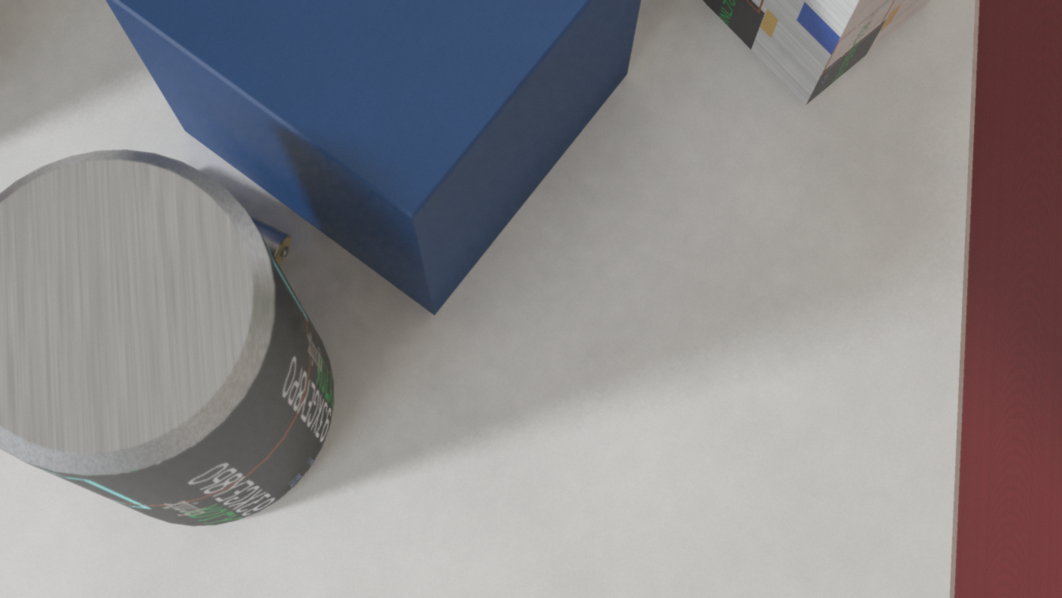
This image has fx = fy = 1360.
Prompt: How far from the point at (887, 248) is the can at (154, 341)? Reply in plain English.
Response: Roughly 228 mm.

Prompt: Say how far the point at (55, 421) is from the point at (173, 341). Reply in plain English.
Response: About 29 mm.

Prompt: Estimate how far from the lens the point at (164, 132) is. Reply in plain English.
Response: The depth is 422 mm.

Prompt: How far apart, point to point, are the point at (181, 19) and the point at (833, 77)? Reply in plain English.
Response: Somewhere around 200 mm.

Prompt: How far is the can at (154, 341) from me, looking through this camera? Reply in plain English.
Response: The can at (154, 341) sits about 291 mm away.

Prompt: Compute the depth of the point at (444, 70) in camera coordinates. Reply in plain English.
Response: Its depth is about 330 mm.

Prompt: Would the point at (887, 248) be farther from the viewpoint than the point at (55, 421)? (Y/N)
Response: Y.

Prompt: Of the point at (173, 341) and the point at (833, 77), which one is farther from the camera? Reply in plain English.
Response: The point at (833, 77) lies farther out.

